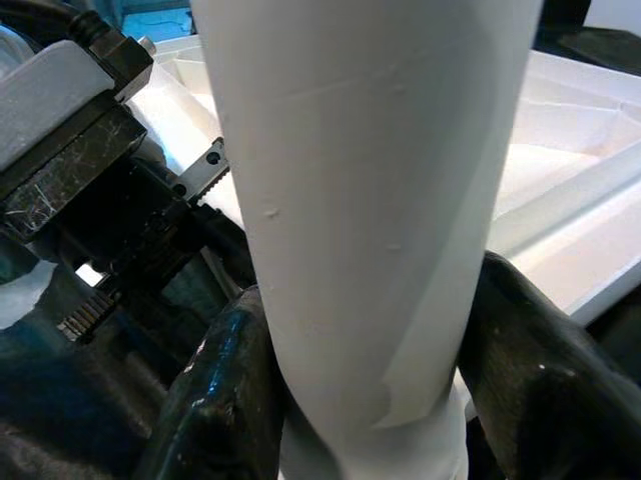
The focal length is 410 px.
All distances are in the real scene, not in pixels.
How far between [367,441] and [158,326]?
0.289ft

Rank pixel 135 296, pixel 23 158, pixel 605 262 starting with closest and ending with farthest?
pixel 23 158 → pixel 135 296 → pixel 605 262

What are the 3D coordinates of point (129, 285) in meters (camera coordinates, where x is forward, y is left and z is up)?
(0.131, 0.062, -0.016)

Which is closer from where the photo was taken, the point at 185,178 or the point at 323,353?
the point at 323,353

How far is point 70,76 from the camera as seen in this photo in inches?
3.39

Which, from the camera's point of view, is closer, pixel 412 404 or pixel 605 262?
pixel 412 404

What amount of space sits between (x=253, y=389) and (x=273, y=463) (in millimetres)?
16

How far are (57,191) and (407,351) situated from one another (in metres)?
0.080

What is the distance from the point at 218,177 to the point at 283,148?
88 mm

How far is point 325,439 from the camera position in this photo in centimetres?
7.1

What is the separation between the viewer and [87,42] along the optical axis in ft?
0.294

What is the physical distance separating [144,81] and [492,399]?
0.103 metres

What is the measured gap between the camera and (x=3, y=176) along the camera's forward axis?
0.270ft

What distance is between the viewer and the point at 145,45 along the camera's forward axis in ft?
0.326

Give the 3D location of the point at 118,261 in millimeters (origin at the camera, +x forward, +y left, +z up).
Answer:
(124, 62, -8)

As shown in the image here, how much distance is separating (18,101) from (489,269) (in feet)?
0.320

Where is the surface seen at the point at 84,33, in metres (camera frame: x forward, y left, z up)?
(0.090, 0.053, 0.045)

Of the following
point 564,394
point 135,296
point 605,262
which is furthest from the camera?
point 605,262

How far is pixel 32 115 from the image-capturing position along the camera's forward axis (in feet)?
0.273

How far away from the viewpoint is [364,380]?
62mm

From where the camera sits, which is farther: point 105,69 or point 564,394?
point 105,69

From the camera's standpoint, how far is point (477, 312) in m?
0.068

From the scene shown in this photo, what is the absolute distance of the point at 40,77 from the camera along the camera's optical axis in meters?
0.084
